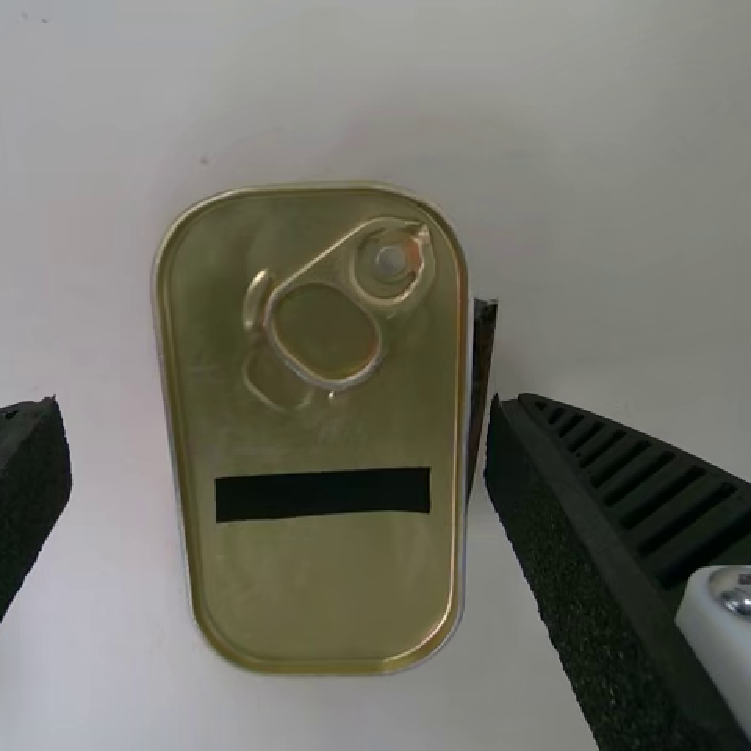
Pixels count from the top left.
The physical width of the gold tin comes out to 2.2 in.
